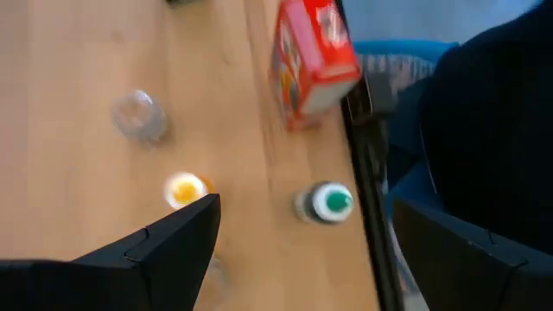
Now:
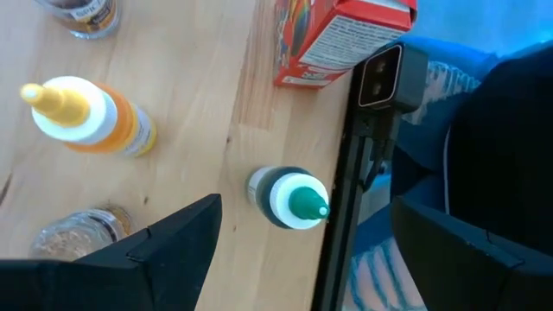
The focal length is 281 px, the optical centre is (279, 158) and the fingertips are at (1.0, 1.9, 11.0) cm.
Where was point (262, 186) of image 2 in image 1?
[306, 201]
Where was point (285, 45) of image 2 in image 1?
[286, 104]
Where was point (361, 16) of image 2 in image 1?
[330, 82]
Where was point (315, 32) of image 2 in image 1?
[305, 95]
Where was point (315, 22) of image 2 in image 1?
[303, 89]
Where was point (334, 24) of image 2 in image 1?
[315, 90]
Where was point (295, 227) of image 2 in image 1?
[337, 219]
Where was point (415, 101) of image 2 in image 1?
[390, 108]
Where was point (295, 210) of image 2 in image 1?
[332, 208]
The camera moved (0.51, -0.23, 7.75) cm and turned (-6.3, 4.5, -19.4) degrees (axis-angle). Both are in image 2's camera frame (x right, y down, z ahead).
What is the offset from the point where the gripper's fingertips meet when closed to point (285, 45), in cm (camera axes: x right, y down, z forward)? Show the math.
In image 1: (286, 104)
Lens distortion: small
Without the rotation = (286, 104) rotated by (6.3, -4.5, 19.4) degrees = (287, 74)
Parallax in y = 74 - 45 = 29 px
Pixels from centre = 74 - 158 = -84 px
Depth = (focal length * move down - pixels from centre * move ahead) / parallax = (281 * (-0.23) - (-84) * 7.75) / 29 = (-64.63 - (-651)) / 29 = 586.37 / 29 = 20.2 cm
Right of the camera = (x - centre x) * depth / focal length = (285 - 279) * 20.2 / 281 = 0.4 cm
Down from the camera = (y - centre y) * depth / focal length = (45 - 158) * 20.2 / 281 = -8.1 cm
Offset = (right, down, depth) - fingertips = (0.4, -8.1, 20.2) - (1.0, 1.9, 11.0) = (-0.6, -10.0, 9.2) cm
Would the fingertips close on that exact spot? no
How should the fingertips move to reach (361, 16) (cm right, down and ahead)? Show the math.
In image 1: (330, 82)
Lens distortion: small
Without the rotation = (330, 82) rotated by (6.3, -4.5, 19.4) degrees = (337, 68)
Parallax in y = 68 - 16 = 52 px
Pixels from centre = 68 - 158 = -90 px
Depth = (focal length * move down - pixels from centre * move ahead) / parallax = (281 * (-0.23) - (-90) * 7.75) / 52 = (-64.63 - (-697.5)) / 52 = 632.87 / 52 = 12.2 cm
Right of the camera = (x - centre x) * depth / focal length = (361 - 279) * 12.2 / 281 = 3.6 cm
Down from the camera = (y - centre y) * depth / focal length = (16 - 158) * 12.2 / 281 = -6.2 cm
Offset = (right, down, depth) - fingertips = (3.6, -6.2, 12.2) - (1.0, 1.9, 11.0) = (2.6, -8.1, 1.2) cm
Would the fingertips close on that exact spot? no
